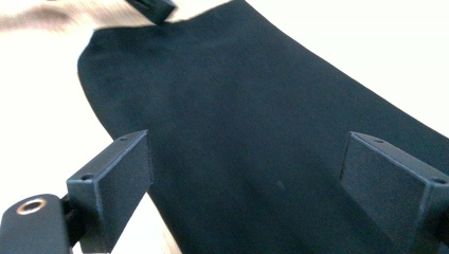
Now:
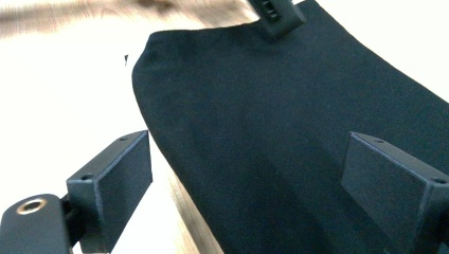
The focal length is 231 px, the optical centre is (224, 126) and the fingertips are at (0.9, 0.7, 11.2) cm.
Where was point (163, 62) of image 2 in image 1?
[107, 55]
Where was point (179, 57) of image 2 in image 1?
[122, 51]
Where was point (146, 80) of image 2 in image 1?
[92, 74]
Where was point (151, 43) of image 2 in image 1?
[95, 38]
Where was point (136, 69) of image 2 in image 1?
[81, 60]
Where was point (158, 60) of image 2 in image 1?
[102, 53]
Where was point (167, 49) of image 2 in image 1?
[110, 43]
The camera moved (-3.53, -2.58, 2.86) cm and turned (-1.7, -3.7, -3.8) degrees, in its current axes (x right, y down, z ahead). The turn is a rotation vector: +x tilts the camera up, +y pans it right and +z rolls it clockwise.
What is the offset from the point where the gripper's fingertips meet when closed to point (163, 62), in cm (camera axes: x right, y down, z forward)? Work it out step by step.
In image 1: (107, 55)
Lens distortion: small
Corrected for the turn = (107, 55) rotated by (1.7, 3.7, 3.8) degrees = (129, 43)
Shift in x = 129 - 163 = -34 px
Pixels from centre = 129 - 224 = -95 px
Depth = (focal length × move right - pixels from centre × move ahead) / shift = (231 × (-3.53) - (-95) × 2.86) / (-34) = (-815.43 - (-271.7)) / (-34) = -543.73 / (-34) = 16.0 cm
Right of the camera = (x - centre x) × depth / focal length = (163 - 224) × 16.0 / 231 = -4.2 cm
Down from the camera = (y - centre y) × depth / focal length = (62 - 126) × 16.0 / 231 = -4.4 cm
Offset = (right, down, depth) - fingertips = (-4.2, -4.4, 16.0) - (0.9, 0.7, 11.2) = (-5.1, -5.1, 4.8) cm
Between the fingers? no
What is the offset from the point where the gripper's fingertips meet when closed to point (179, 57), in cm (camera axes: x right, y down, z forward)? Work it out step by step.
In image 1: (122, 51)
Lens distortion: small
Corrected for the turn = (122, 51) rotated by (1.7, 3.7, 3.8) degrees = (144, 39)
Shift in x = 144 - 179 = -35 px
Pixels from centre = 144 - 224 = -80 px
Depth = (focal length × move right - pixels from centre × move ahead) / shift = (231 × (-3.53) - (-80) × 2.86) / (-35) = (-815.43 - (-228.8)) / (-35) = -586.63 / (-35) = 16.8 cm
Right of the camera = (x - centre x) × depth / focal length = (179 - 224) × 16.8 / 231 = -3.3 cm
Down from the camera = (y - centre y) × depth / focal length = (57 - 126) × 16.8 / 231 = -5.0 cm
Offset = (right, down, depth) - fingertips = (-3.3, -5.0, 16.8) - (0.9, 0.7, 11.2) = (-4.2, -5.7, 5.6) cm
Between the fingers? no
